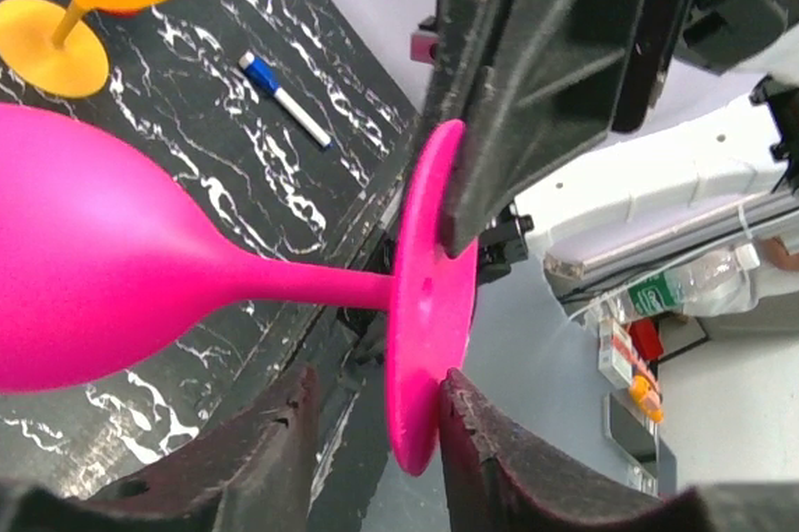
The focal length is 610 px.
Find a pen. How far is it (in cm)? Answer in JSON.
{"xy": [285, 99], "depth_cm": 55.4}
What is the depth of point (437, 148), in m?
0.12
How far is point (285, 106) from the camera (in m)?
0.56
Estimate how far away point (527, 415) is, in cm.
68.9
